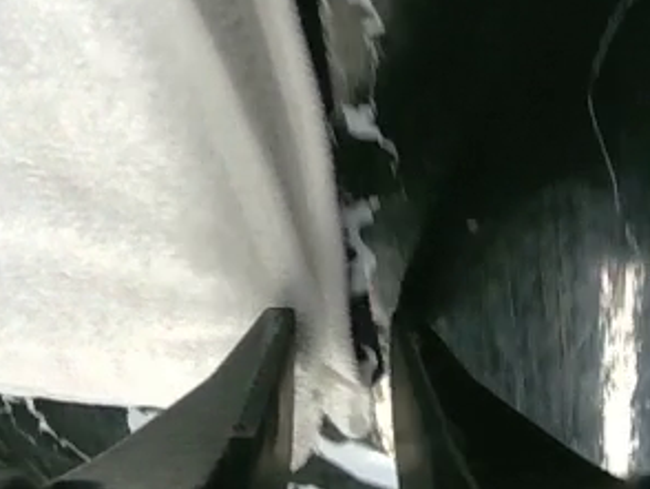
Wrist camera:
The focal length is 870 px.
**Taking depth into account, what's the distance between the spot at pixel (162, 113) and the spot at pixel (224, 370)?
[A] 0.156 meters
[B] 0.041 meters
[C] 0.306 meters
[D] 0.080 meters**
[B] 0.041 meters

**What's the camera's distance to the spot at pixel (162, 113)?
[A] 0.204 meters
[B] 0.131 meters**
[B] 0.131 meters

**For this image, determine the depth of the spot at pixel (332, 189).
[A] 0.088 meters
[B] 0.057 meters
[C] 0.037 meters
[D] 0.136 meters**
[D] 0.136 meters

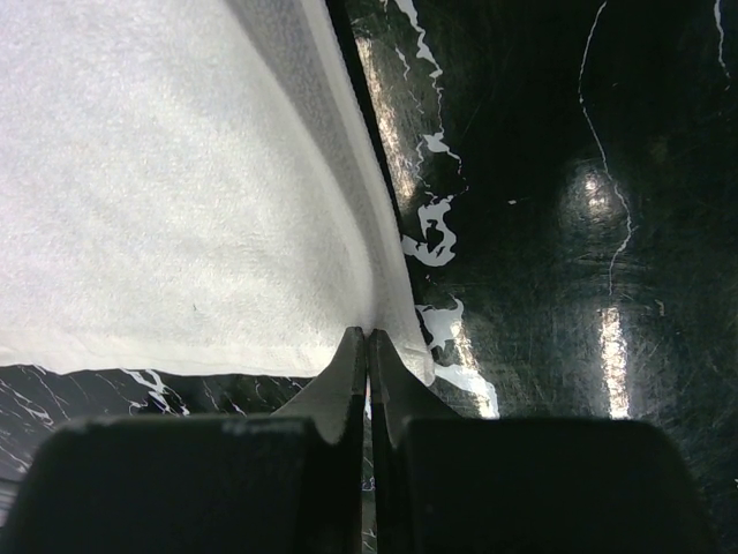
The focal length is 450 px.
**Taking depth into account, what's the distance between the spot at pixel (505, 451) and the spot at pixel (185, 230)?
[A] 0.076 meters
[B] 0.022 meters
[C] 0.041 meters
[D] 0.142 meters**
[D] 0.142 meters

**What's the camera's distance to the spot at pixel (534, 384)?
[A] 0.151 meters
[B] 0.092 meters**
[A] 0.151 meters

**For this image, determine the depth of the spot at pixel (427, 201).
[A] 0.260 meters
[B] 0.120 meters
[C] 0.055 meters**
[B] 0.120 meters

